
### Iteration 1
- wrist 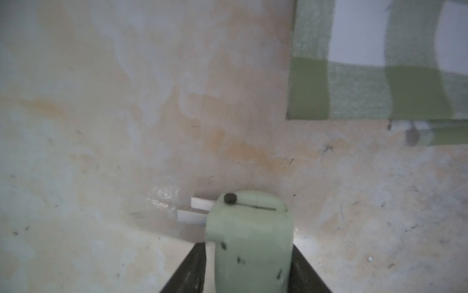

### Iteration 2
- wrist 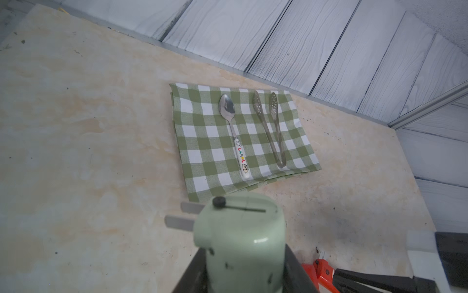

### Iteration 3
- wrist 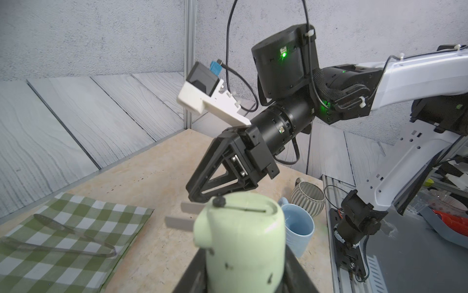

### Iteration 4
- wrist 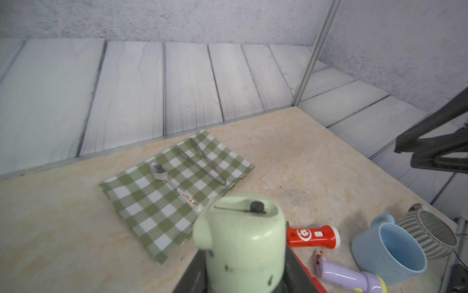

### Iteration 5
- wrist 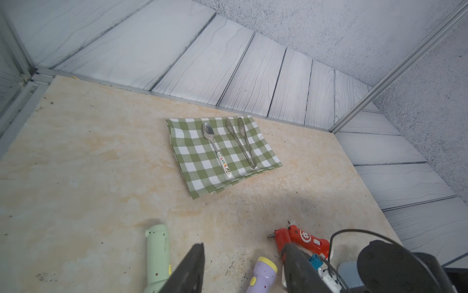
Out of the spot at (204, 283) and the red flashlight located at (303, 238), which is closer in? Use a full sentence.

In this photo, of the spot at (204, 283) and the red flashlight located at (303, 238), the one closer to the camera is the spot at (204, 283).

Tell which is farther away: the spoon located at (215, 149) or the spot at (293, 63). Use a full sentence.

Depth comparison of the spoon located at (215, 149) and the spot at (293, 63): the farther is the spot at (293, 63).

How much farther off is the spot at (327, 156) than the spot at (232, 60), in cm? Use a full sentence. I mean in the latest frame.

The spot at (327, 156) is farther from the camera than the spot at (232, 60) by 22.2 centimeters.

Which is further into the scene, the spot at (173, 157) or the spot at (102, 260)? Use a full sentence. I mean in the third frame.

Comparing the spot at (102, 260) and the spot at (173, 157), the more distant object is the spot at (173, 157).

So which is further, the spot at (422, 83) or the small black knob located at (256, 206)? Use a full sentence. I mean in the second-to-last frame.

From the camera's viewpoint, the farther of the spot at (422, 83) and the small black knob located at (256, 206) is the spot at (422, 83).

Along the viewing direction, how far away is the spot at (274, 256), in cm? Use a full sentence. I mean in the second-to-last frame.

The spot at (274, 256) lies at roughly 6.6 centimeters from the camera.

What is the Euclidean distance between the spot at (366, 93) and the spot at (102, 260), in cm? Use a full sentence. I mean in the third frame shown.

The direct distance between the spot at (366, 93) and the spot at (102, 260) works out to 50.9 centimeters.

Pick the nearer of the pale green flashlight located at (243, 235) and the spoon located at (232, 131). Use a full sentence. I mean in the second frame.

Of the pale green flashlight located at (243, 235) and the spoon located at (232, 131), the lower depth value goes to the pale green flashlight.

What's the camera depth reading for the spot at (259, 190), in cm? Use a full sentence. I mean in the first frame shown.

The spot at (259, 190) appears at a camera distance of 8.8 centimeters.

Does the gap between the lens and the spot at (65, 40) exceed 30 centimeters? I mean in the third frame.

Yep

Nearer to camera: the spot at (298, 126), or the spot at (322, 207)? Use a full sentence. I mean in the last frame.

The nearer to the camera, of the spot at (298, 126) and the spot at (322, 207), is the spot at (322, 207).

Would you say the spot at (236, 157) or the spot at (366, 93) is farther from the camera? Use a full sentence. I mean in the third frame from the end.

Measured from the camera, the farther of the spot at (236, 157) and the spot at (366, 93) is the spot at (366, 93).

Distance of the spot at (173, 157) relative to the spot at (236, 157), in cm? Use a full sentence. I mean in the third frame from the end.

As the crow flies, the spot at (236, 157) to the spot at (173, 157) is 50.1 centimeters.

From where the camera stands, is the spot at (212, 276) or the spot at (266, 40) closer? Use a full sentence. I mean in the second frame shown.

The nearer to the camera, of the spot at (212, 276) and the spot at (266, 40), is the spot at (212, 276).

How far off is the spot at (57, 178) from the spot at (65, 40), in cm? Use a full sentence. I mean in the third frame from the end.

The 3D distance between the spot at (65, 40) and the spot at (57, 178) comes to 31.2 centimeters.

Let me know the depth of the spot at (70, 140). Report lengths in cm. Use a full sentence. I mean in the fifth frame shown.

From the lens, the spot at (70, 140) is about 34.0 centimeters away.

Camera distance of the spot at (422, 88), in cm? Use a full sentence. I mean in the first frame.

The spot at (422, 88) is at a depth of 6.2 centimeters.

